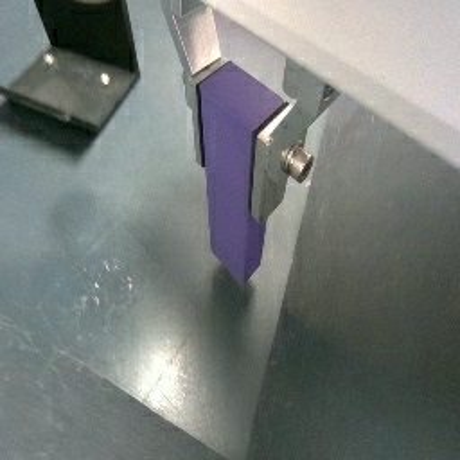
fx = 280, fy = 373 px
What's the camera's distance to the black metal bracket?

31.4 centimeters

